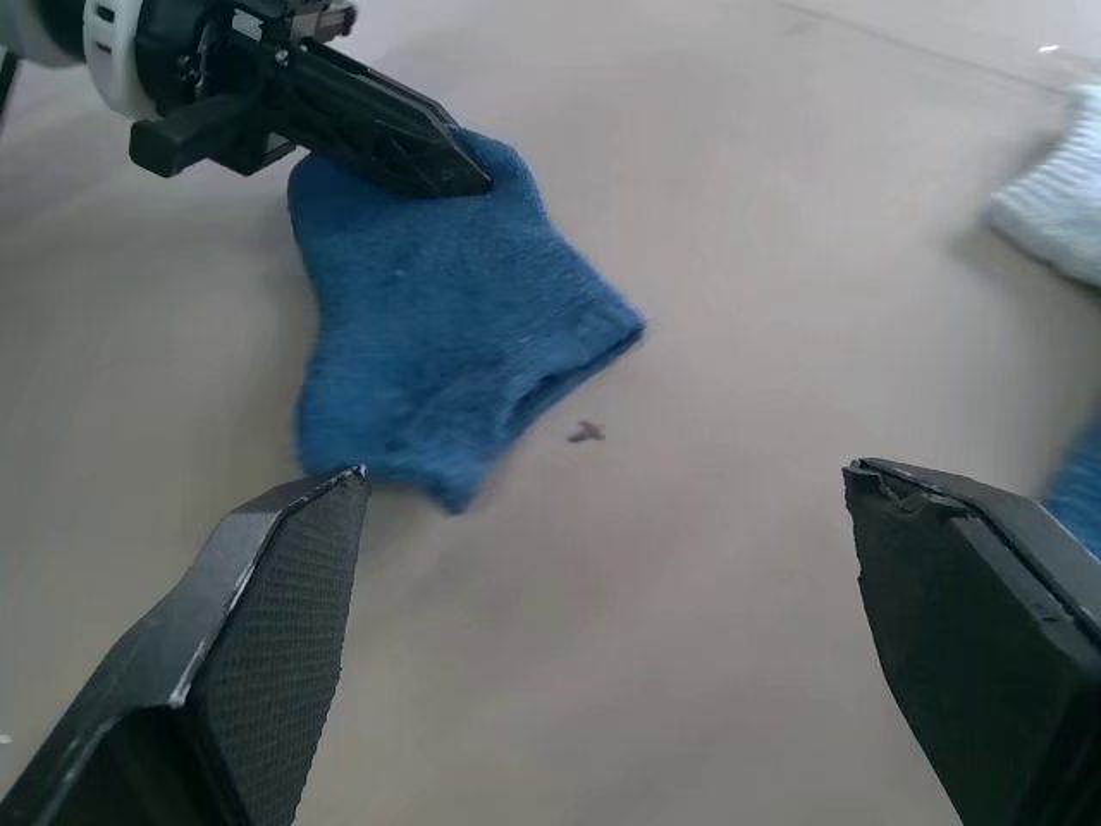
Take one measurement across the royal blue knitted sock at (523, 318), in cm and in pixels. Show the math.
Actual size: about 9.4 cm
Opposite edges: (321, 325), (639, 315)
Apparent size = sqrt((639 - 321)^2 + (325 - 315)^2) = 318 px
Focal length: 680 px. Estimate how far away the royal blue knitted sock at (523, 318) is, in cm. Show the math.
Distance = focal length * actual size / apparent size = 680 * 9.4 / 318 = 20.1 cm
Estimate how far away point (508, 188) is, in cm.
22.0
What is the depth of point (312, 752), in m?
0.078
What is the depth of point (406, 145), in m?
0.214
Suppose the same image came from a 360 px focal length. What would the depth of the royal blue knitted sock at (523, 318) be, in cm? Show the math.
Distance = focal length * actual size / apparent size = 360 * 9.4 / 318 = 10.6 cm
